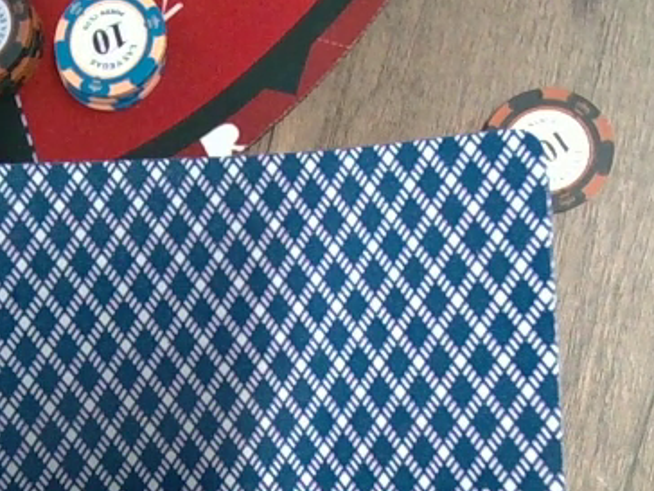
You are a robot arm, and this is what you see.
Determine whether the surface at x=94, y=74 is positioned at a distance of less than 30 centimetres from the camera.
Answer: Yes.
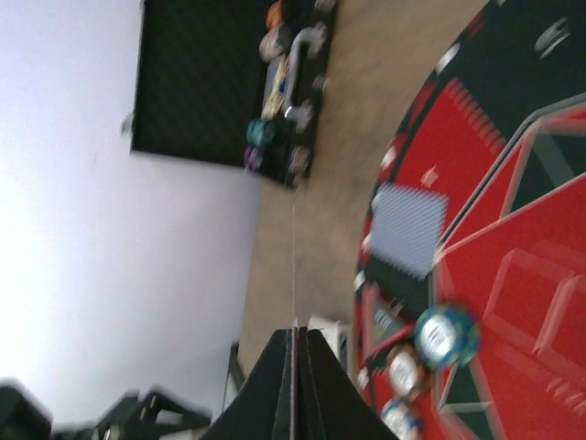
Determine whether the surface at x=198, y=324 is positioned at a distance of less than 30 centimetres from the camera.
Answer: No.
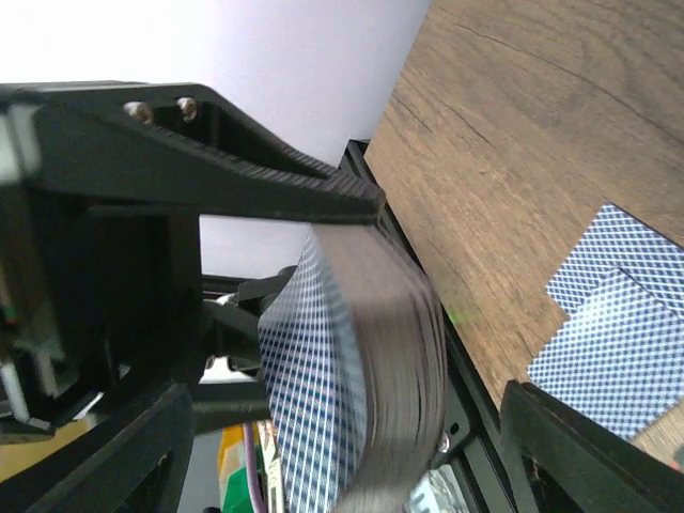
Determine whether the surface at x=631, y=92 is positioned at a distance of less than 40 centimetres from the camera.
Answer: Yes.
